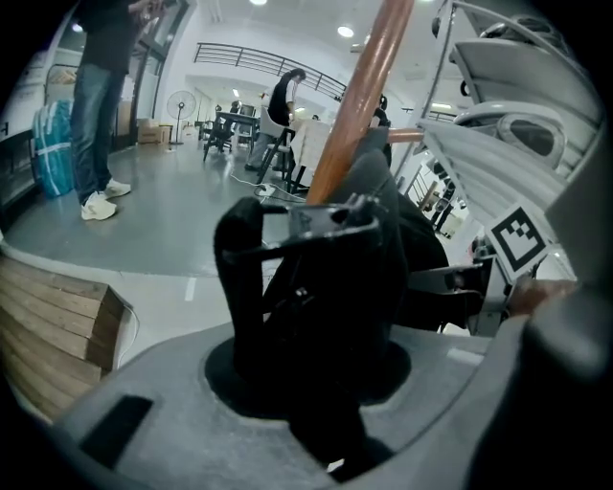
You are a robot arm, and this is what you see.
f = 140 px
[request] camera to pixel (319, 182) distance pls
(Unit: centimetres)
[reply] 14.5cm
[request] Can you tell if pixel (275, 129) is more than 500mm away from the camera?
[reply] yes
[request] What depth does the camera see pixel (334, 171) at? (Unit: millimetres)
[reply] 134mm
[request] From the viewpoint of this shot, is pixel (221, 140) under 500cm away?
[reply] yes
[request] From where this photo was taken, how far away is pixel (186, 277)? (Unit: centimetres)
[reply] 46.6cm
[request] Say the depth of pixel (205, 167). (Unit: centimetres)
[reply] 155.5cm
